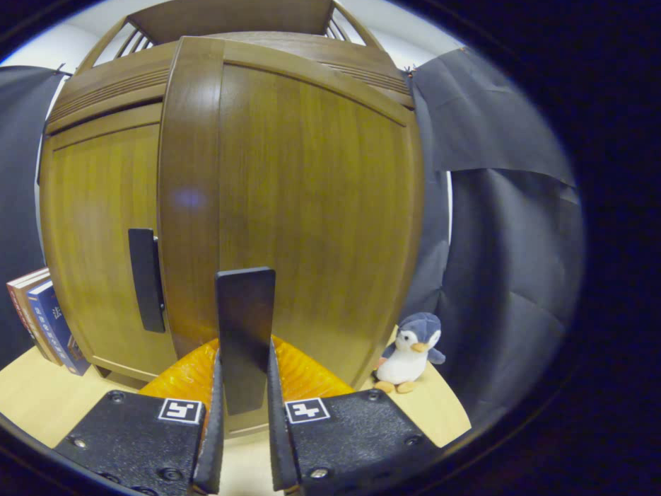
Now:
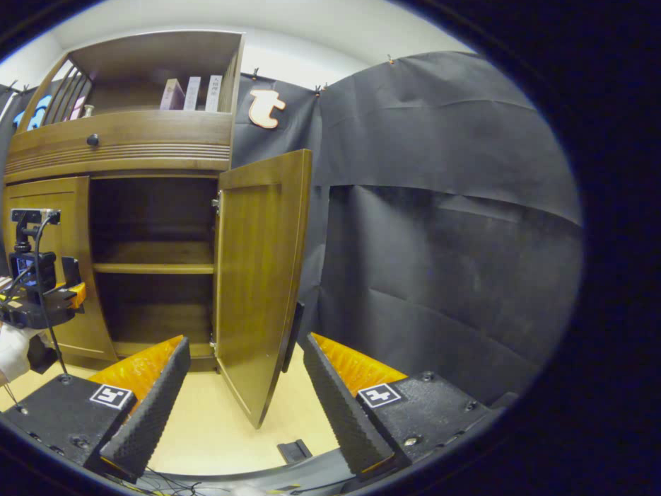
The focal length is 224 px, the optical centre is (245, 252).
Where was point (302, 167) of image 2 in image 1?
moved
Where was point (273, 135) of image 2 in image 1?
hidden
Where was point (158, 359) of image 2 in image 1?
on the gripper
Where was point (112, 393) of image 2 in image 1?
on the gripper
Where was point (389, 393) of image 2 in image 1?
on the gripper
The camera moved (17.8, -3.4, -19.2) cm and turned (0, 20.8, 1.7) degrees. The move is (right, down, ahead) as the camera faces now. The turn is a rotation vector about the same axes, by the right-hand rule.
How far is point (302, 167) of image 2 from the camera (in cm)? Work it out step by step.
Same point in image 1: it moved, so can't triangulate
Estimated depth ≈ 16.9 cm
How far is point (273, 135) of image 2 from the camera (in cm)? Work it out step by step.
Same point in image 1: hidden, so can't triangulate
Estimated depth ≈ 97.0 cm
